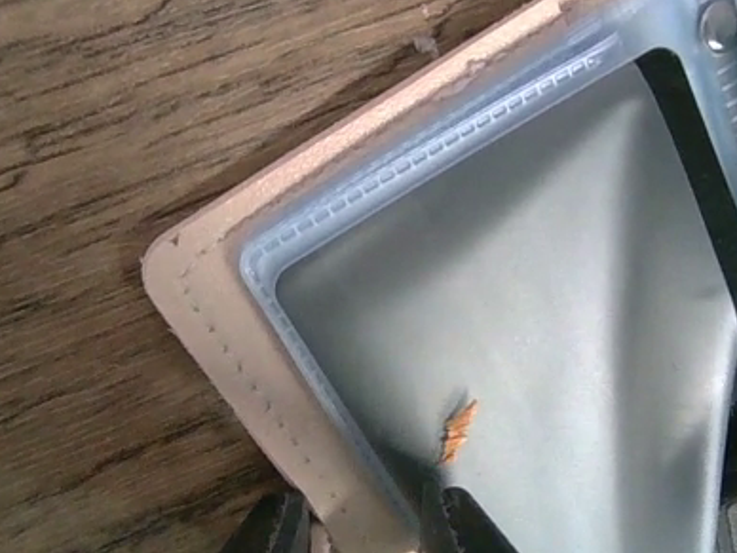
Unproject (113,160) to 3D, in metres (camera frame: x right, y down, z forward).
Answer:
(-0.027, -0.012, 0.079)

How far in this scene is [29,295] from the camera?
3.10 inches

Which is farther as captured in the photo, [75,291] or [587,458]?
[587,458]

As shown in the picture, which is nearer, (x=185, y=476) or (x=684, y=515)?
(x=185, y=476)

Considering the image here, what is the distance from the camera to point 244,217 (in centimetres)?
8.4

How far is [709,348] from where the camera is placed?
0.348ft

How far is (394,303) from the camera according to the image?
0.091 metres

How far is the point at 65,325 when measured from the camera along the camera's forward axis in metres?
0.081

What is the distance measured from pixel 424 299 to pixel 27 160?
0.155 ft

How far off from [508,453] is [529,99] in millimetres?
46

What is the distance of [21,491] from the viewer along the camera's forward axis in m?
0.084

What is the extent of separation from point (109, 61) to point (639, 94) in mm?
64

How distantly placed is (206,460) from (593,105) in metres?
0.065

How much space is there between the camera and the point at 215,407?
90mm

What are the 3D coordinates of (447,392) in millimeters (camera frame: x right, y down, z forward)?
(10, 15, 95)

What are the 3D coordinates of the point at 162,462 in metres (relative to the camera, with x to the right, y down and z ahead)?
(-0.025, 0.022, 0.089)

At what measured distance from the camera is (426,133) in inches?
3.45

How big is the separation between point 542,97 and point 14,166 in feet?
0.199

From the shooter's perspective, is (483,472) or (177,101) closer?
(177,101)

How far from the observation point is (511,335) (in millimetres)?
96
